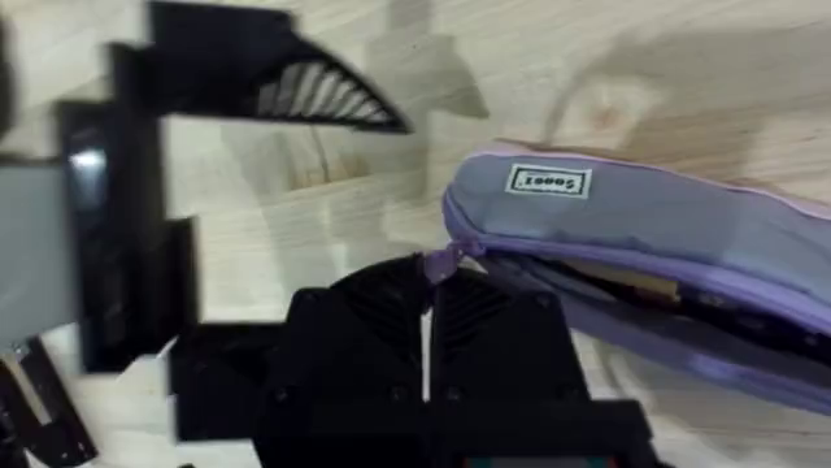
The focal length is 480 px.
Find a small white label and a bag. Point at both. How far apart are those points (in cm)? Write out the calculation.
Small white label: at (533, 180), depth ≈ 23.7 cm
Bag: at (682, 260), depth ≈ 19.8 cm
Gap in the image plane ≈ 6.5 cm
Depth gap = 23.7 - 19.8 = 3.9 cm
Straight-line distance = sqrt(gap in the image plane^2 + depth gap^2) = sqrt(6.5^2 + 3.9^2) = 7.6 cm
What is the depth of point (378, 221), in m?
0.35
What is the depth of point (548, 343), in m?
0.13
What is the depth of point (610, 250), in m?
0.21
